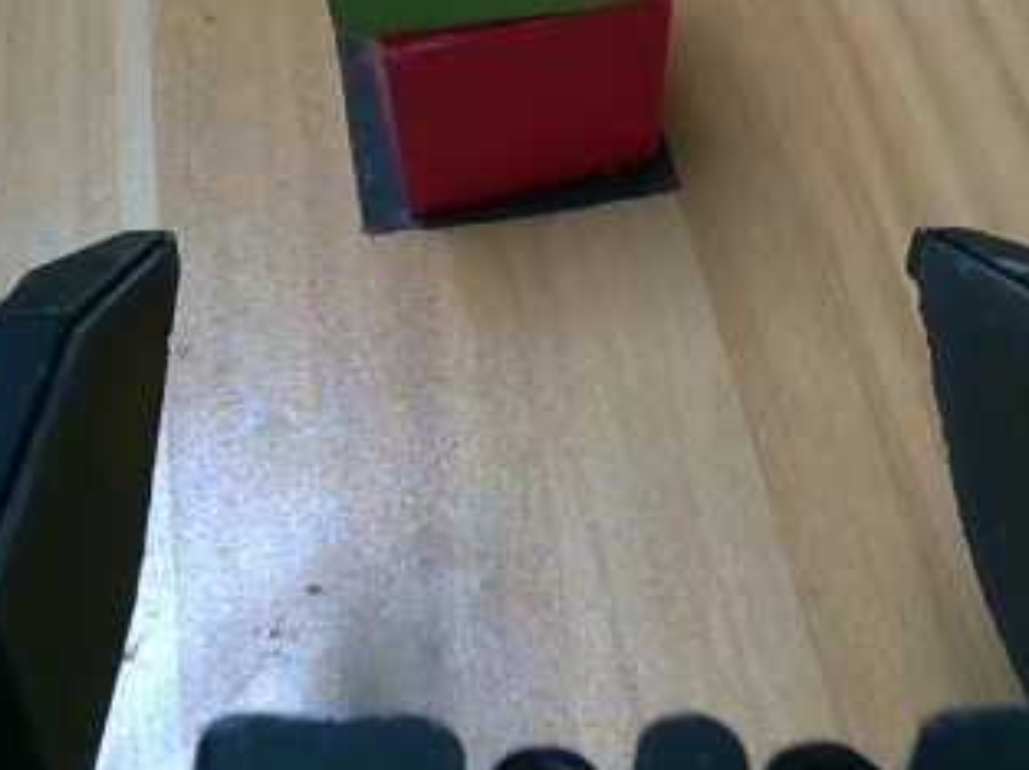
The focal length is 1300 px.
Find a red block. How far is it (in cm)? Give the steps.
Location: (517, 103)
Endpoints: (390, 119), (666, 44)
Span in pixels = sqrt((666 - 390)^2 + (119 - 44)^2) = 286 px
Real span: about 3.9 cm
Depth = focal length * real span / span in pixels = 1300 * 3.9 / 286 = 17.7 cm
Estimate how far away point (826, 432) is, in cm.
17.6
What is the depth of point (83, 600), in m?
0.096
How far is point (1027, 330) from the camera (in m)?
0.100
